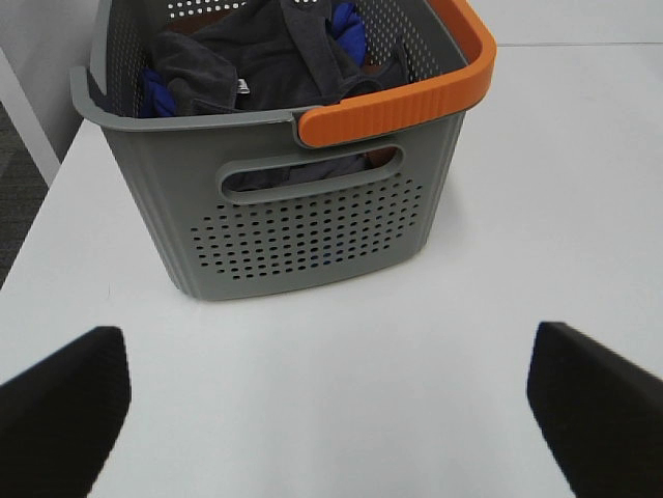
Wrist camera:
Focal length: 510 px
**How far is it, along the gripper's heading, from the fingertips to the grey perforated basket at [311, 233]?
A. 7 centimeters
B. 13 centimeters
C. 24 centimeters
D. 3 centimeters**
C.

**How far left or right of the fingertips is the grey perforated basket at [311, 233]? A rough figure will do.**
left: 1 centimeter

